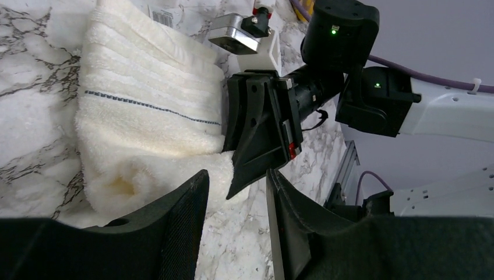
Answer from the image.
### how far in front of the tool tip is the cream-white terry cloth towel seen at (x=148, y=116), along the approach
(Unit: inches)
About 2.6 in

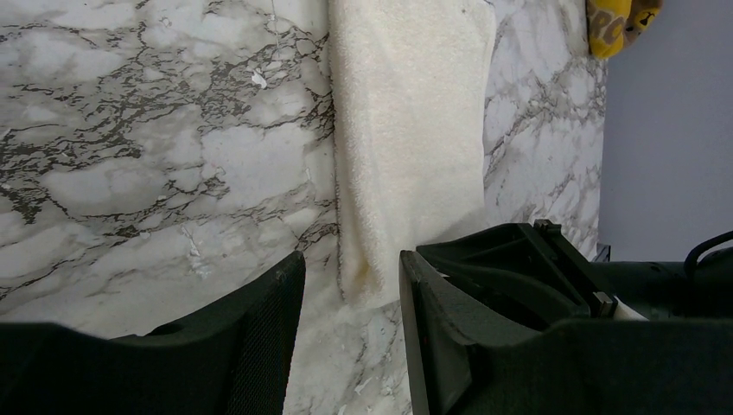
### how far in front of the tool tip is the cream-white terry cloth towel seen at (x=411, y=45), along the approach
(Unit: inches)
About 6.1 in

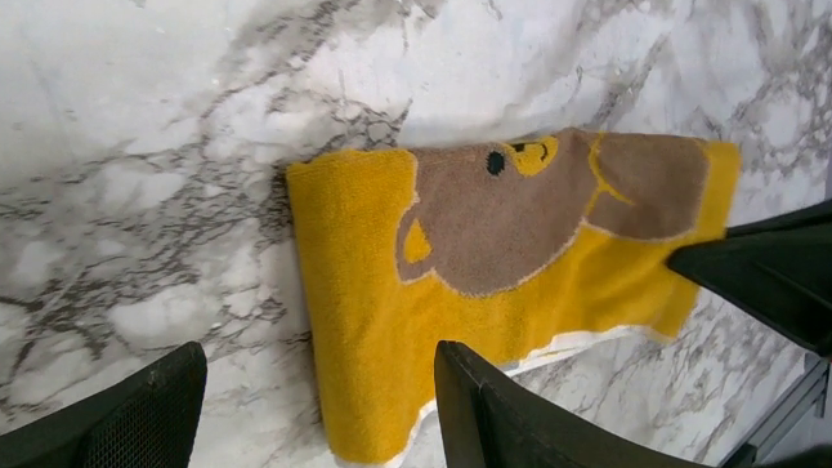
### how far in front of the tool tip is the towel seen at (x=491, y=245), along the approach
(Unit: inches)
About 4.1 in

